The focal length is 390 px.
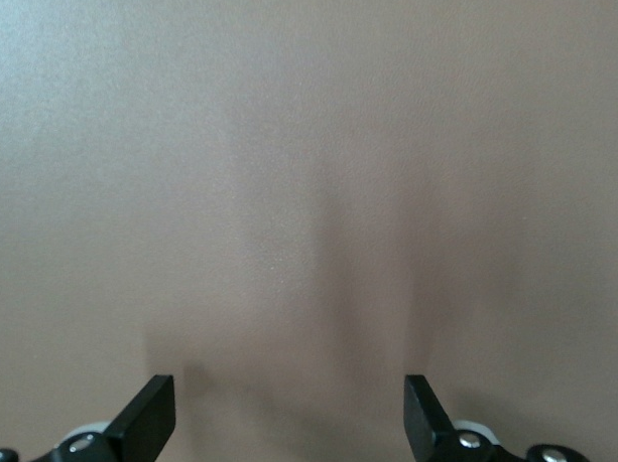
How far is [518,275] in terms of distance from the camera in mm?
139

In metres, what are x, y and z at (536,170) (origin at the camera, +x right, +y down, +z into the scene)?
(0.080, -0.021, 0.135)

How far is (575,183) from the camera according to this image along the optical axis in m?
0.134

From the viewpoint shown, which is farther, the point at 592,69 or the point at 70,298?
the point at 70,298

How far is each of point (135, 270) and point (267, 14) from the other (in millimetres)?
106

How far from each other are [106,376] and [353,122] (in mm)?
138

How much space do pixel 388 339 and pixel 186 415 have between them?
0.085 m

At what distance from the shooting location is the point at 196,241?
147 mm

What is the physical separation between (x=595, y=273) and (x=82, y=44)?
8.04 inches

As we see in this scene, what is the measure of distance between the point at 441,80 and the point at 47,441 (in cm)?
20.8

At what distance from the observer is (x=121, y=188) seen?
0.487ft

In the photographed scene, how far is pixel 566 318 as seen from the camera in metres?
0.138

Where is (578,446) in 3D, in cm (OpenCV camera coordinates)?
(10.0, 8.0, 14.1)

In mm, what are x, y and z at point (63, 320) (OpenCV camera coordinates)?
(-98, 36, 155)

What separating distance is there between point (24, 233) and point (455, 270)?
0.165 meters

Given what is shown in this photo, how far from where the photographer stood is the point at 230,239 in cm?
14.6

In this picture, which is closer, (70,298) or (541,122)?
(541,122)

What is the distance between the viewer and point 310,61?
13.9 centimetres

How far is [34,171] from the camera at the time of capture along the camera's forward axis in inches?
5.94

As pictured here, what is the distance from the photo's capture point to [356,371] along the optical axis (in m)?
0.146
